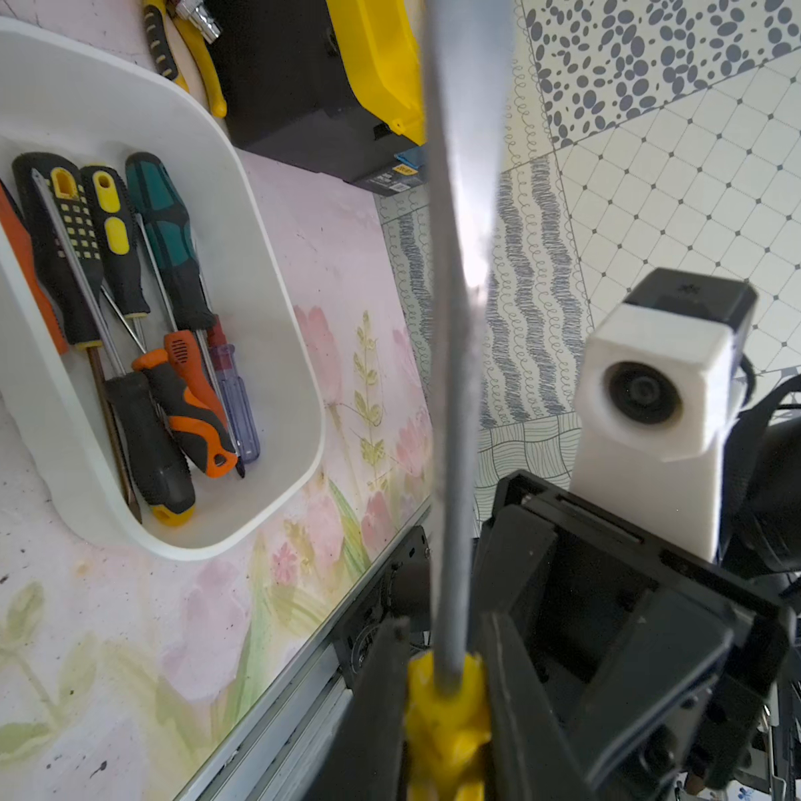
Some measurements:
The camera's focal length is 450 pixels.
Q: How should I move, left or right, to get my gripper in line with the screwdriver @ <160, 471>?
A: left
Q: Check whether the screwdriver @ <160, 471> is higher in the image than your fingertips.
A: yes
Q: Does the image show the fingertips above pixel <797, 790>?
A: yes
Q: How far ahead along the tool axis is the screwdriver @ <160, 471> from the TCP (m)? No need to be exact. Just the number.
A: 0.15
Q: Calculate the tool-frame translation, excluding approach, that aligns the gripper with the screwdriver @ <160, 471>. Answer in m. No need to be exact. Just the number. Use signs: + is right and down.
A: -0.16, 0.07
